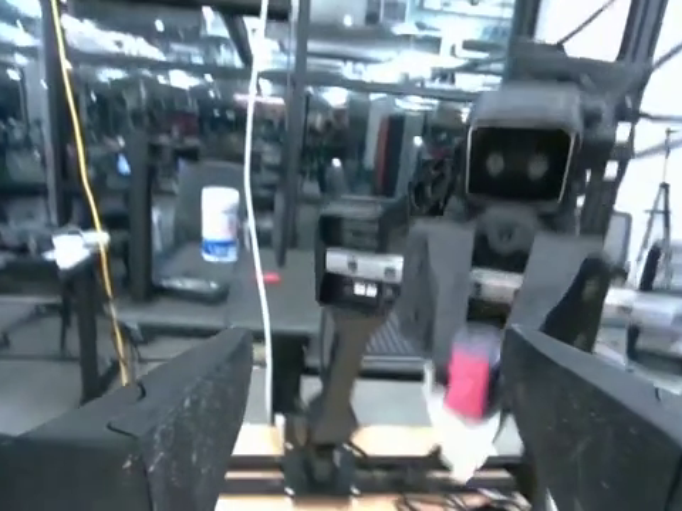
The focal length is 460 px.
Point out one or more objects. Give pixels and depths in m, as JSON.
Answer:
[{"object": "pink-and-white bottle", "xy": [472, 391], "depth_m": 0.150}]

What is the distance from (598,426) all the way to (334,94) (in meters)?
3.315

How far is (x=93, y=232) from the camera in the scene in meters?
2.325

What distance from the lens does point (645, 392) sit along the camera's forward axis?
0.070 meters

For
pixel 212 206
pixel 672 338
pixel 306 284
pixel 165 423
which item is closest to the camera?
pixel 165 423

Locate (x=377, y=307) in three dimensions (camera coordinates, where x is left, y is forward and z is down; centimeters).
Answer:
(-2.0, 26.2, 2.9)

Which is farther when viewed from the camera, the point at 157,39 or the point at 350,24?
the point at 350,24

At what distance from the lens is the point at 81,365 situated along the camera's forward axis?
2088mm

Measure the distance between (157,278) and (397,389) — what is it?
25.58 inches

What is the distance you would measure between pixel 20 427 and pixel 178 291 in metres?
1.588

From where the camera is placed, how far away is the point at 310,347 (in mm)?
1037

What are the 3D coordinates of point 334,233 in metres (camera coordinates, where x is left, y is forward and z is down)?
(0.004, 0.250, -0.012)

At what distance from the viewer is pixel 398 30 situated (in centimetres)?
309.5

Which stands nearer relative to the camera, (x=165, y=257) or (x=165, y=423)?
(x=165, y=423)

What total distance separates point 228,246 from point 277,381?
0.552 meters

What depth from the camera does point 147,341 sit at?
103.7cm

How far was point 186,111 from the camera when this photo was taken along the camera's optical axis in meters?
2.915

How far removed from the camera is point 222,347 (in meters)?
0.085
